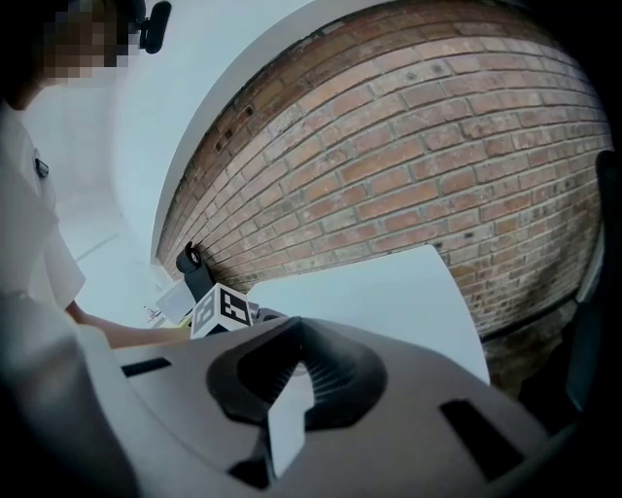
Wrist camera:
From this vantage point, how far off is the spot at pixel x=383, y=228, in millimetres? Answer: 402
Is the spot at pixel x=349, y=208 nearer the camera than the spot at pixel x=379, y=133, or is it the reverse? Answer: spot at pixel x=379, y=133
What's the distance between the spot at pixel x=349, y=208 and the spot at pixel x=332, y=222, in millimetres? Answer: 67
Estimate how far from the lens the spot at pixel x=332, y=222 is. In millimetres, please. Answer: 450
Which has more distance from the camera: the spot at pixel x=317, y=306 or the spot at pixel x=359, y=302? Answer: spot at pixel x=317, y=306
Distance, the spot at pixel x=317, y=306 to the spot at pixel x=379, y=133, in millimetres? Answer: 487
